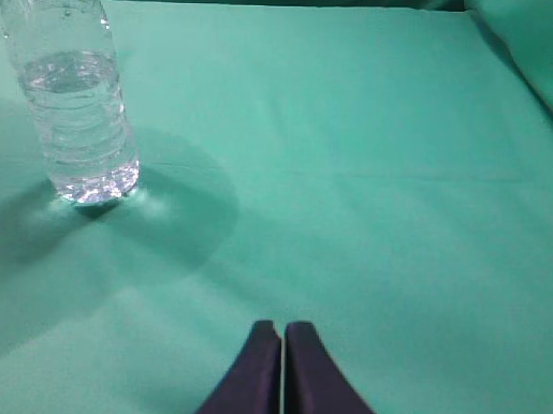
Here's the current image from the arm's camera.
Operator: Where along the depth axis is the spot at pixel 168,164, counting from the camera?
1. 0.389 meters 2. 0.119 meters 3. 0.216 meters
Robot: 1
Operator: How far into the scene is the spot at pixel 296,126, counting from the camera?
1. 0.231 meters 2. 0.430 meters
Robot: 2
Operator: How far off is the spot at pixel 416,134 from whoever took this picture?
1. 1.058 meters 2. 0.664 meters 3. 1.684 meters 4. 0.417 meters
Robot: 4
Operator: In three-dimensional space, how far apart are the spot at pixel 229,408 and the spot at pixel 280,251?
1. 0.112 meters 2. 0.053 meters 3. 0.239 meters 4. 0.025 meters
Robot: 3
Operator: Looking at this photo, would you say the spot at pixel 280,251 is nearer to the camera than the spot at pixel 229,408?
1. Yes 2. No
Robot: 2
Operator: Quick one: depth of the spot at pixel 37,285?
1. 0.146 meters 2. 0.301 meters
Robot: 2
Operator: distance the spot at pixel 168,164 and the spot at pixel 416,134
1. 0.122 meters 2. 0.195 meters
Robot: 2
